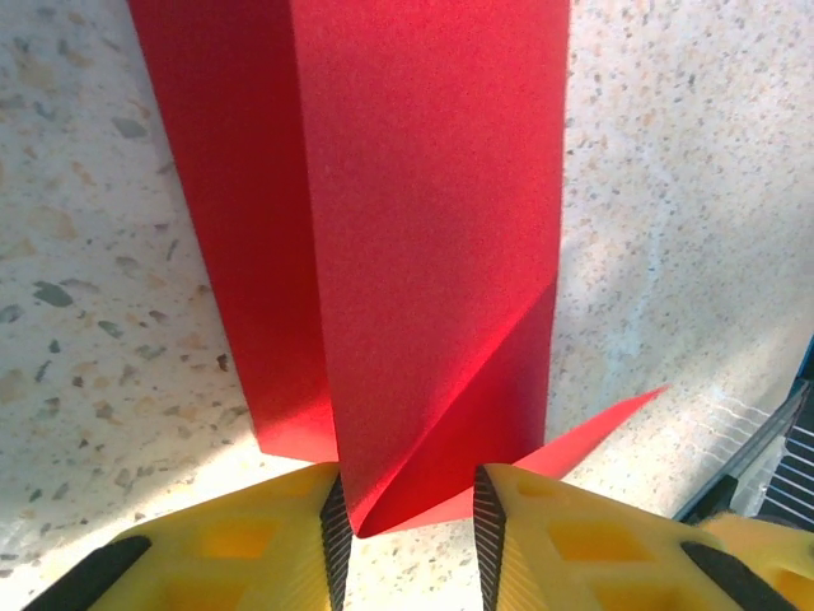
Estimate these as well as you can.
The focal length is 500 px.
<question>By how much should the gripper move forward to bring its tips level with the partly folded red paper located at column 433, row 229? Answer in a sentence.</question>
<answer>The along-axis distance from the fingertips to the partly folded red paper works out to 0.032 metres.</answer>
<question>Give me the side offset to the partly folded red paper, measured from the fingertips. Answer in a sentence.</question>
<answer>The side offset from the fingertips to the partly folded red paper works out to 0.004 metres to the right.</answer>
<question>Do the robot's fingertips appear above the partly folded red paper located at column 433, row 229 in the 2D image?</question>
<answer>No.</answer>
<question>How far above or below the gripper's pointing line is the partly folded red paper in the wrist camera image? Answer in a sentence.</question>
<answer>Seen from the wrist camera, the partly folded red paper sits off the gripper axis vertically, at 0.040 metres up.</answer>
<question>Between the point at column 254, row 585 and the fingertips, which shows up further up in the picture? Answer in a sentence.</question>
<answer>The fingertips are further up in the picture.</answer>
